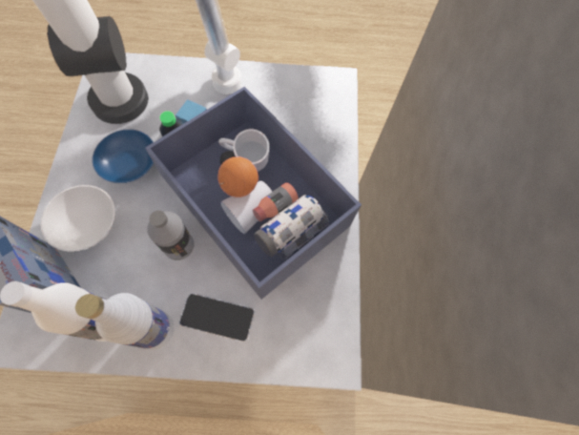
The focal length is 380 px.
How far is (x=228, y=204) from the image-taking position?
0.787 m

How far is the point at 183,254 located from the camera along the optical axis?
80.4 cm

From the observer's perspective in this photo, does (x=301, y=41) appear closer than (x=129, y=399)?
No

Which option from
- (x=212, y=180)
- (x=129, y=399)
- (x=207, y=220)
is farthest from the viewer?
(x=129, y=399)

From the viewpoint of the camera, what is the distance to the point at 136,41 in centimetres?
223.9

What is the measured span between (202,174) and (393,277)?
58.8cm

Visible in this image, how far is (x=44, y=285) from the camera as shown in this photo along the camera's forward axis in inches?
24.68

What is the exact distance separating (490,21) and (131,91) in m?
0.785

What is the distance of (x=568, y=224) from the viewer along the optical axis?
42.1cm

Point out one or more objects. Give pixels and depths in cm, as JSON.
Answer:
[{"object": "bottle", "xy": [52, 308], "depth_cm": 55.7}, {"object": "bowl", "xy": [122, 156], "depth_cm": 91.3}]

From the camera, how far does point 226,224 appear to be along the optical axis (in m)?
0.858

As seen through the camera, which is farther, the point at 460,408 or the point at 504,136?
the point at 460,408

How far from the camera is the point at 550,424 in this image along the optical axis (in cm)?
154.8

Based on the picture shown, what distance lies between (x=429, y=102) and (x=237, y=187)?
48.4cm

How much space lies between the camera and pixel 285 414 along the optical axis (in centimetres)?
152.9

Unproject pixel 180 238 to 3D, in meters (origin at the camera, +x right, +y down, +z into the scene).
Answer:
(-0.211, 0.040, 0.740)

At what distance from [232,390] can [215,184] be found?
3.360 feet

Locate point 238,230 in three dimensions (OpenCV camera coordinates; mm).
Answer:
(-113, 29, 854)
